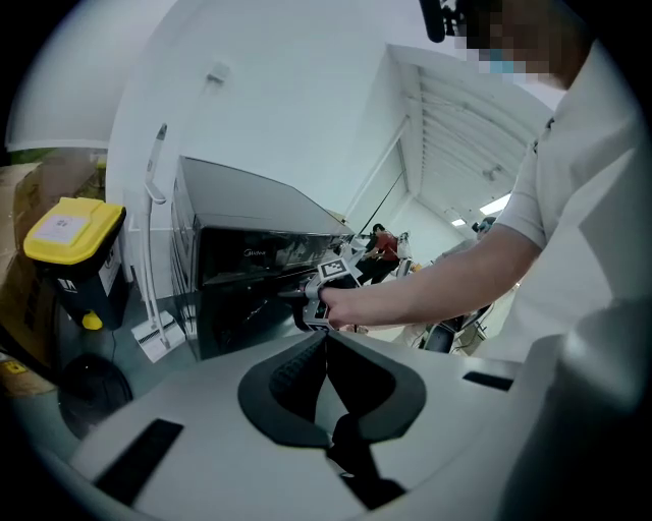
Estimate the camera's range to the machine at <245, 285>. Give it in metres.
about 0.328m
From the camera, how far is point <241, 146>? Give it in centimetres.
about 68.3cm
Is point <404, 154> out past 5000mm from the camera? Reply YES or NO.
NO
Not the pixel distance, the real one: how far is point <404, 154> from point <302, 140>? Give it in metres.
about 2.691m
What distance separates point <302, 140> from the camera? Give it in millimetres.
about 929mm
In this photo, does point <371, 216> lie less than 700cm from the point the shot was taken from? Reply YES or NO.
YES
